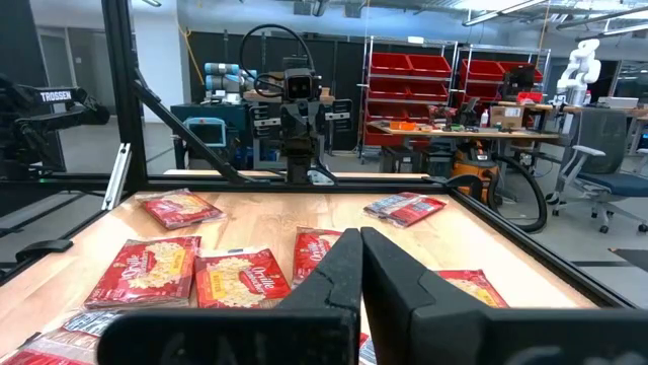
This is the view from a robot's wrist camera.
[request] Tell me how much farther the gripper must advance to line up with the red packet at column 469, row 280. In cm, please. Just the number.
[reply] 25.5
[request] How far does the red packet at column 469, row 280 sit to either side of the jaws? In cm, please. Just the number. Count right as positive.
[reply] 17.4
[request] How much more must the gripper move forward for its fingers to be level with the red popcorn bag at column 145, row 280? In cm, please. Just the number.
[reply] 23.1
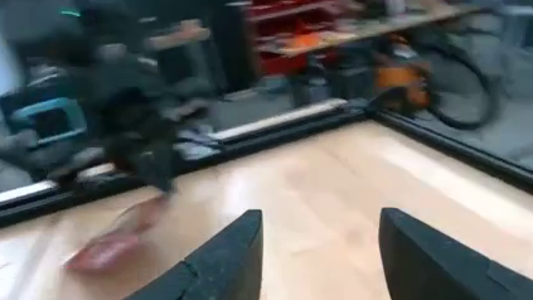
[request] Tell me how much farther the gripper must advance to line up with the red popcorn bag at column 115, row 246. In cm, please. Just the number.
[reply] 32.5
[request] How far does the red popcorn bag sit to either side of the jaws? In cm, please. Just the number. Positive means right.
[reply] -21.2
